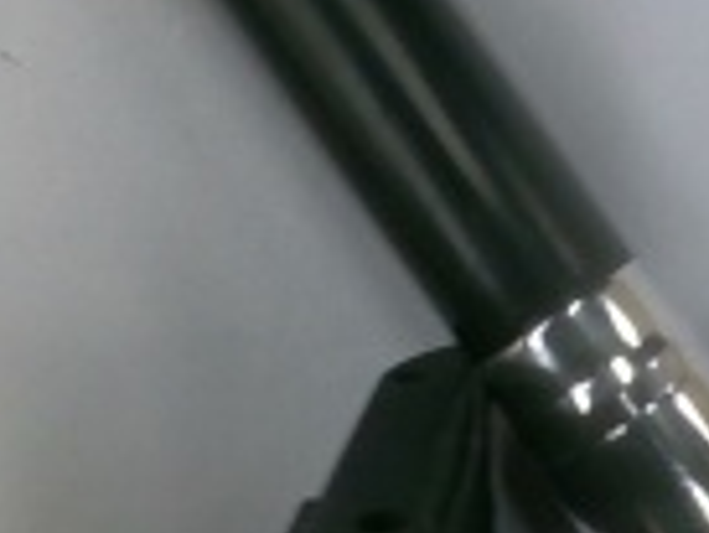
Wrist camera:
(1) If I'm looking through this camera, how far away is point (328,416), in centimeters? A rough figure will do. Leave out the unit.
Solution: 11
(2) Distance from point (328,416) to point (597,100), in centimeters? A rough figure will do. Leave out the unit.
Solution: 4
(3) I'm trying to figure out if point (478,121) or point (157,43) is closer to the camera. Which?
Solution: point (478,121)
